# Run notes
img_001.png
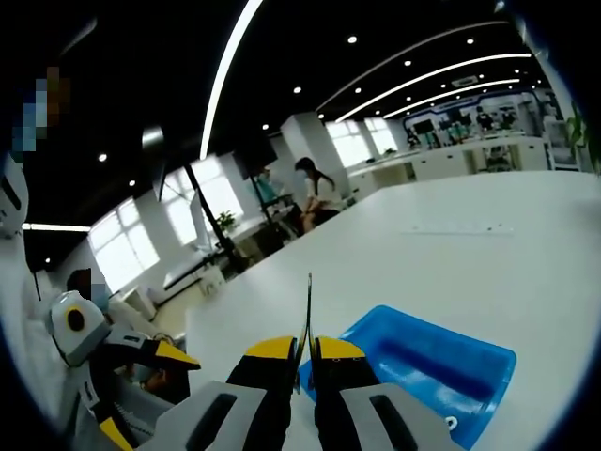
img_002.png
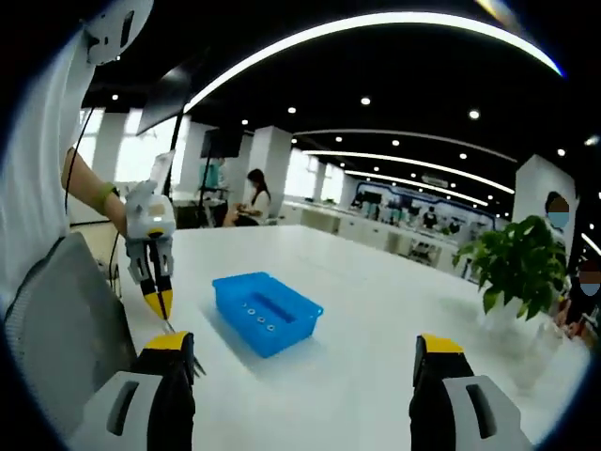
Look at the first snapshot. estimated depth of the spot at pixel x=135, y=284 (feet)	10
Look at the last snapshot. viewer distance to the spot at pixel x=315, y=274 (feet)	2
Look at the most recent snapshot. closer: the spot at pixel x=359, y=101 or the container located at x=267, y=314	container located at x=267, y=314
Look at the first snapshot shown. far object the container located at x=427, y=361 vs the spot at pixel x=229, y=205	spot at pixel x=229, y=205
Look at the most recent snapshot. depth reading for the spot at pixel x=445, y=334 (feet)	1
